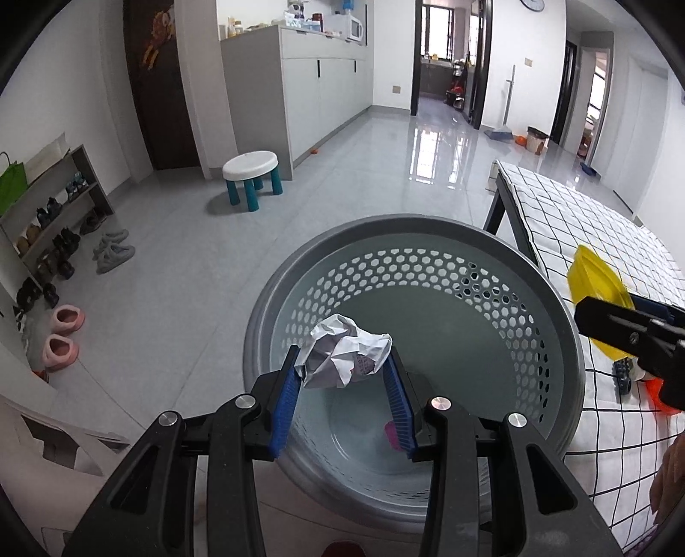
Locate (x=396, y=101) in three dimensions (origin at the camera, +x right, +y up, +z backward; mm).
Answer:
(619, 2137, -2431)

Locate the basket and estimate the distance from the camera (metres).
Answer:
(556,300), 0.172 metres

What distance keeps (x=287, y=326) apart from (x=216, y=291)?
69.1 cm

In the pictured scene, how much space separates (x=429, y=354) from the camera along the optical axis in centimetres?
31.5

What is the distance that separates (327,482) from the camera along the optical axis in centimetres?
10.5

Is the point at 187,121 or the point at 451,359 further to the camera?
the point at 187,121

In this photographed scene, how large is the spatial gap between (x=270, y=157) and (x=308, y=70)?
60.2cm

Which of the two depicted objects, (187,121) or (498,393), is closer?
(498,393)

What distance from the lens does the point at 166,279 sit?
2.728 feet

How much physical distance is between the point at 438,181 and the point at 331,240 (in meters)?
1.346

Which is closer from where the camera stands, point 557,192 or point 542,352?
point 542,352

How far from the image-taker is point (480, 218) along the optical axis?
1104 millimetres

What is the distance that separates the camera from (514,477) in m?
0.043

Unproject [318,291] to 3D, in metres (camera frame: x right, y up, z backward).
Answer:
(-0.023, -0.004, -0.250)

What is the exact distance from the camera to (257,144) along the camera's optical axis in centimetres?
117.3

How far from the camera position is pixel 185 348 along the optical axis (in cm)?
65.2

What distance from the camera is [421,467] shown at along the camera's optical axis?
280mm

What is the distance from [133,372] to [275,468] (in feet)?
1.728
